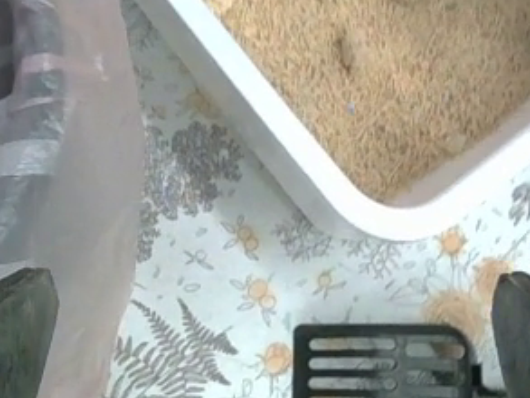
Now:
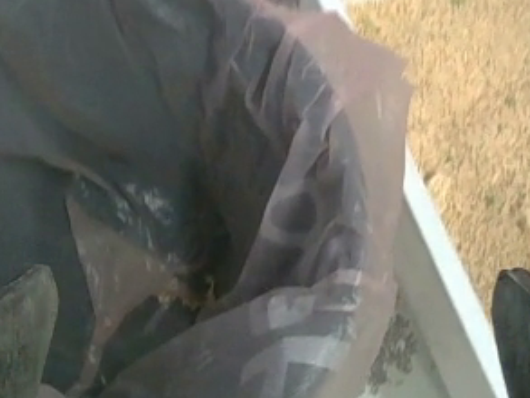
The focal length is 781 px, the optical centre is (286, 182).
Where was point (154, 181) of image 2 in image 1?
out of view
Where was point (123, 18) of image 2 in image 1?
out of view
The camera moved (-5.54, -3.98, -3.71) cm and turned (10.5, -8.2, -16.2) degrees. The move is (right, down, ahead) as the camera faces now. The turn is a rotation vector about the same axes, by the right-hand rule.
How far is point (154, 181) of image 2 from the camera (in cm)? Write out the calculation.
Match in image 1: out of view, so can't triangulate
Depth ≈ 46.1 cm
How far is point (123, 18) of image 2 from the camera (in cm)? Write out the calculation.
Match in image 1: out of view, so can't triangulate
Depth ≈ 35.0 cm
